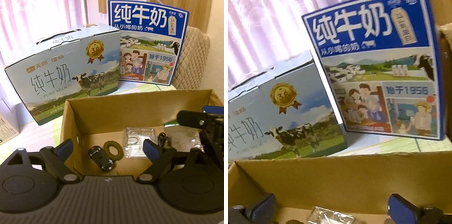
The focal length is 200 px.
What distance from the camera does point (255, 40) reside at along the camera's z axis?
1170 millimetres

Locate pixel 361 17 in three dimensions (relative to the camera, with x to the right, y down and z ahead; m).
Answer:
(0.034, -0.152, 0.304)

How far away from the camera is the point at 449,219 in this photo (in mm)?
72

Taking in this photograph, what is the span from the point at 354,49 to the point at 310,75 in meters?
0.089

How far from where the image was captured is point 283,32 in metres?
1.174

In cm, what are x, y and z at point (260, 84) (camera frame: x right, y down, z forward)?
(-13.5, -5.1, 33.2)

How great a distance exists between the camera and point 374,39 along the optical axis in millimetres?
318

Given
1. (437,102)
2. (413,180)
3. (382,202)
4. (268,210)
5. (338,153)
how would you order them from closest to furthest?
(268,210), (413,180), (382,202), (437,102), (338,153)

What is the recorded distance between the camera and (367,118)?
1.396ft

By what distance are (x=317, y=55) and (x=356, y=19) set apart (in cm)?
11.3

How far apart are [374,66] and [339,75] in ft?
0.254

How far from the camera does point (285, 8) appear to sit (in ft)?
3.598

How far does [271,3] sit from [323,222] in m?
1.217

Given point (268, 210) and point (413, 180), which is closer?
point (268, 210)

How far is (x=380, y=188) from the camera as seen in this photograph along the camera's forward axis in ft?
0.778

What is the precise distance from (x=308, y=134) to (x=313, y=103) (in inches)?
2.62

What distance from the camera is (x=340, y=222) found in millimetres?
259

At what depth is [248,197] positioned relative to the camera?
294 millimetres

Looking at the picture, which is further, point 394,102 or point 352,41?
point 394,102

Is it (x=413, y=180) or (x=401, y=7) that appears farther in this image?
(x=401, y=7)

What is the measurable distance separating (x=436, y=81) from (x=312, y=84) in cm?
20.6

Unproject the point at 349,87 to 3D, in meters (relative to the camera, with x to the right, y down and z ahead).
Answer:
(0.018, -0.047, 0.401)

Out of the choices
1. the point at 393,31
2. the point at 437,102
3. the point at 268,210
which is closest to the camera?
the point at 268,210
